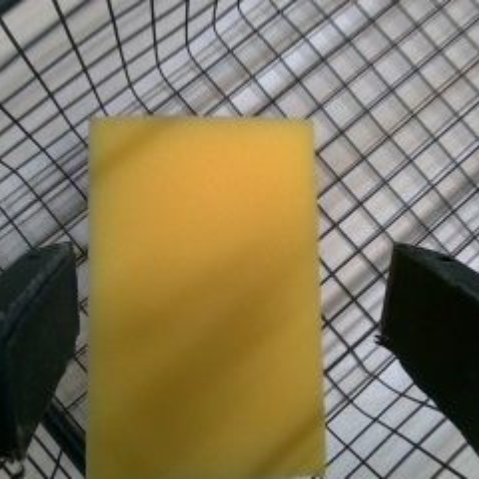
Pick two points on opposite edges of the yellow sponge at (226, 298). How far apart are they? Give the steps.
Physical span ~ 6.6 cm
Edge pixels: (90, 298), (318, 298)
Apparent span = 318 - 90 = 228 px
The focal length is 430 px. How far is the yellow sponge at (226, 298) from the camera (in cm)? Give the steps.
Depth = focal length * physical span / apparent span = 430 * 6.6 / 228 = 12.4 cm
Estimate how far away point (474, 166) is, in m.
0.169
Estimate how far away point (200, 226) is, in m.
0.126
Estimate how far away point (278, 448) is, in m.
0.122
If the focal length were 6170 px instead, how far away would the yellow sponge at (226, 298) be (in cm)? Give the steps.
Depth = focal length * physical span / apparent span = 6170 * 6.6 / 228 = 178.6 cm
